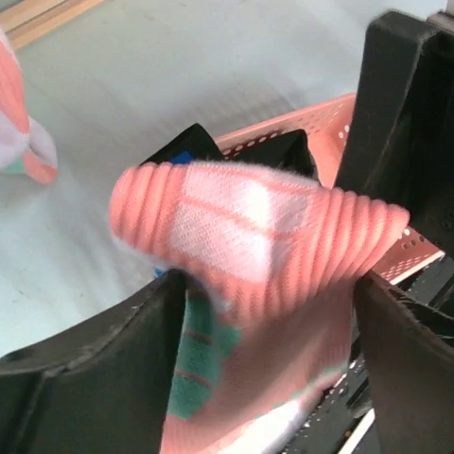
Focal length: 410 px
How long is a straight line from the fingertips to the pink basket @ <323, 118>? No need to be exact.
It's 376 mm.
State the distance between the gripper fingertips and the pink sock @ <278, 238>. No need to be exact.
Close to 32 mm.
